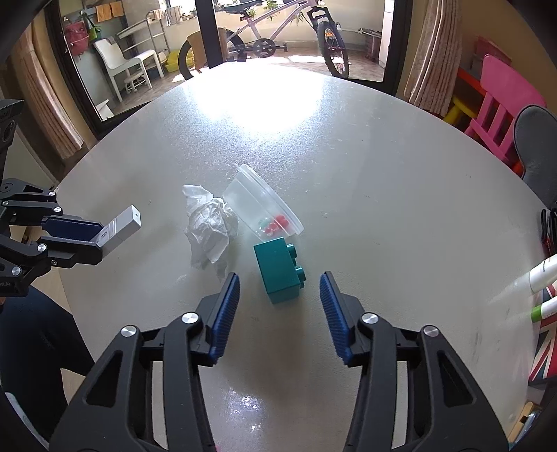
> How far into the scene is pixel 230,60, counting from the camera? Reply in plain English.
Maybe 111.2 cm.
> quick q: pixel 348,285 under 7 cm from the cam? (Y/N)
N.
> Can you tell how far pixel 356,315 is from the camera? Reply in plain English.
Close to 8.2 cm.
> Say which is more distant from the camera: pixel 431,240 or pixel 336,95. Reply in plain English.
Pixel 336,95 is further.
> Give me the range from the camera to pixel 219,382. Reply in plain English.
Approximately 11.0 cm.
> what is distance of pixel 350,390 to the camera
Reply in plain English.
About 10.2 cm from the camera.
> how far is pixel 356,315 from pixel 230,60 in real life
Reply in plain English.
It comes to 159.4 cm.
